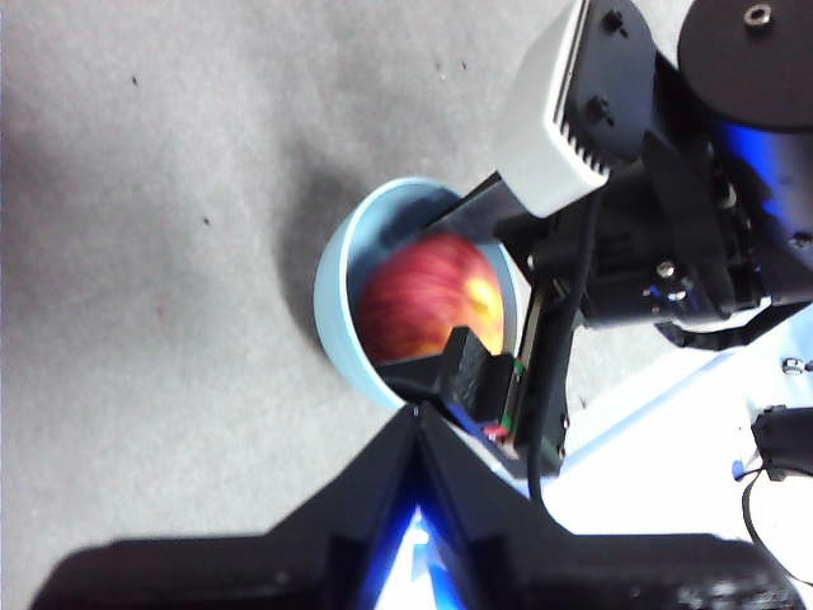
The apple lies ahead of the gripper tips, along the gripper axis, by 14.4 cm.
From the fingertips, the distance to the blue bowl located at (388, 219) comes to 17.7 cm.
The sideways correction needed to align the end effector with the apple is 0.8 cm right.
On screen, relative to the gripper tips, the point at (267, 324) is higher.
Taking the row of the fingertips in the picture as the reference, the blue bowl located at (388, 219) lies above it.
